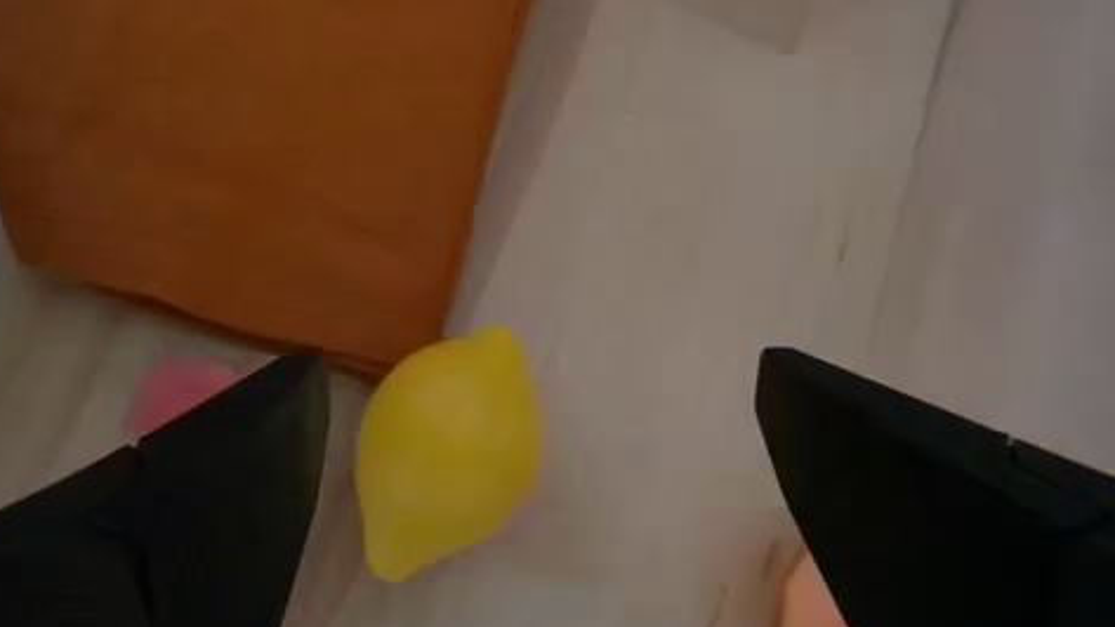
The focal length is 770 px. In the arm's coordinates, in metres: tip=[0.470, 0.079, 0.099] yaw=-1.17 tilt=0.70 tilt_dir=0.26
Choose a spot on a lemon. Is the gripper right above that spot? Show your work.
Lemon: at (446, 446)
Going straight down, the gripper lands at: (492, 440)
Offset right in the image ~ -0.010 m
Offset up in the image ~ -0.001 m
Image right, in the arm's axes = (cos(yaw), sin(yaw)) = (cos(-1.17), sin(-1.17)) = (0.390, -0.921)
Image up, in the arm's axes = (-sin(yaw), cos(yaw)) = (0.921, 0.390)
Move = offset right * image right + offset up * image up = -0.010 * (0.390, -0.921) + (-0.001) * (0.921, 0.390) = (-0.005, 0.009) m
Goal = tip + move = (0.470, 0.079) + (-0.005, 0.009) = (0.465, 0.088) m
Distance to move = sqrt((-0.005)**2 + 0.009**2) = 0.010 m
Lined up (within 0.02 m)? 0.010 < 0.02, so yes
